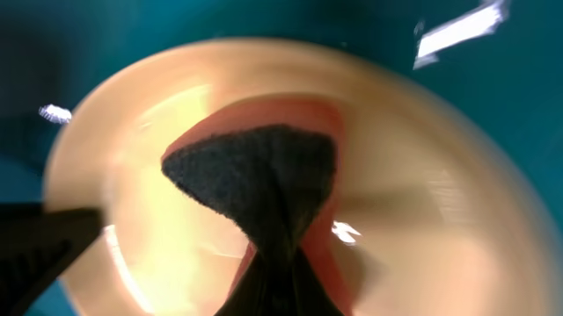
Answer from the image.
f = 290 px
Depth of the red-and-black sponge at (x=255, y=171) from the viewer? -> 7.7 cm
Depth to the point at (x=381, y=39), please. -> 8.8 cm
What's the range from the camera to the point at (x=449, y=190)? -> 9.9 cm
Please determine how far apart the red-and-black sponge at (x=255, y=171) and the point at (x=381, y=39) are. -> 5.7 cm
